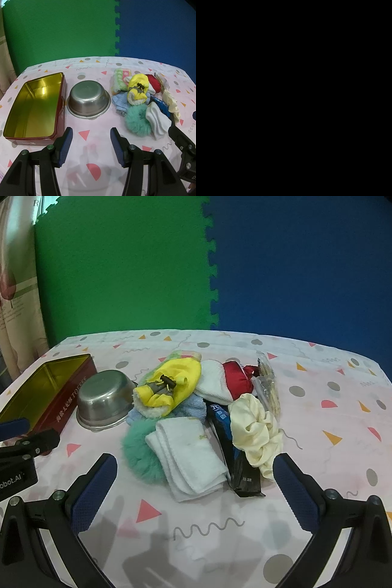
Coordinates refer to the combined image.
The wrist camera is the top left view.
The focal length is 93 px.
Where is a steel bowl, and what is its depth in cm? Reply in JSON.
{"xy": [89, 98], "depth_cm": 22.5}
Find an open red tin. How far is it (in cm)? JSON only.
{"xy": [36, 105], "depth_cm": 27.9}
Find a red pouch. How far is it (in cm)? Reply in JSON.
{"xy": [155, 83], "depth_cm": 23.7}
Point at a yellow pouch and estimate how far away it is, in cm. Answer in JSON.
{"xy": [138, 87], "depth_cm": 19.6}
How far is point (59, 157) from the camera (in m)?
0.067
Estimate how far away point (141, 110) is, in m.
0.192
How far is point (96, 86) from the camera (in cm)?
25.1
